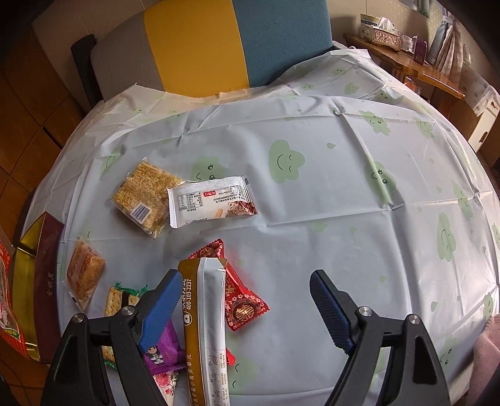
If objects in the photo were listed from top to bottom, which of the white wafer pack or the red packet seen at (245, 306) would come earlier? the white wafer pack
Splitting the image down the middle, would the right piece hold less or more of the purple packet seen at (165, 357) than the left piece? less
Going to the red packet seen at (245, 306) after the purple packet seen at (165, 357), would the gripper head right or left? right
